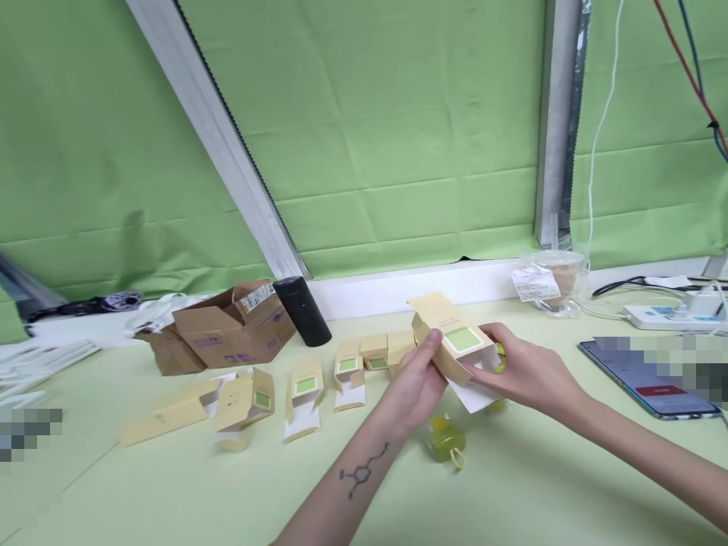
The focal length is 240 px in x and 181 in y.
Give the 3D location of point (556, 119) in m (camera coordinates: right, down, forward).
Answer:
(0.419, -0.446, 0.458)

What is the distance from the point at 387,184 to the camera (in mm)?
610

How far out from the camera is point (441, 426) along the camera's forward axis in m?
0.299

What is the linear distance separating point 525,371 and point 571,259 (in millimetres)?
401

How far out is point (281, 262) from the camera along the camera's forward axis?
29.15 inches

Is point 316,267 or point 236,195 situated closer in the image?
point 236,195

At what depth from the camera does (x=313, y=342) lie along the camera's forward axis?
62.5cm

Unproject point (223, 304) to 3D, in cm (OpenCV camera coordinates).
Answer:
(-35.0, 10.7, 70.0)

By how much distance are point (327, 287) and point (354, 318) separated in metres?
0.139

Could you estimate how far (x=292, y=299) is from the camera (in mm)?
562

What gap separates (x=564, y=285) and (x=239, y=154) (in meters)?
0.847

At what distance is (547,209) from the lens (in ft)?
1.833

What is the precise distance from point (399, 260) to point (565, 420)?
0.610 meters

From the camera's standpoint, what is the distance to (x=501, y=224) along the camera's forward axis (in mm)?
637

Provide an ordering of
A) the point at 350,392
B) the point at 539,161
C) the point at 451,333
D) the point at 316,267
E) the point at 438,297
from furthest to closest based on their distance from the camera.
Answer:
1. the point at 316,267
2. the point at 539,161
3. the point at 350,392
4. the point at 438,297
5. the point at 451,333

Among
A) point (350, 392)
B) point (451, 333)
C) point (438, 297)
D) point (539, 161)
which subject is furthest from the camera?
point (539, 161)

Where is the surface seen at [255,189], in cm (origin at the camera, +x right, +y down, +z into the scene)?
(-25.7, -27.0, 64.6)

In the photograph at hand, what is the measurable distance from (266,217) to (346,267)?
0.274m

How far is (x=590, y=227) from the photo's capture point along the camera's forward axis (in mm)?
499

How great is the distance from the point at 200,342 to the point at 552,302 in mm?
798

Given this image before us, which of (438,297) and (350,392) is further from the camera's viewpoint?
(350,392)

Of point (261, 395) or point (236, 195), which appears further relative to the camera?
point (236, 195)

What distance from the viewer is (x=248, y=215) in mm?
676
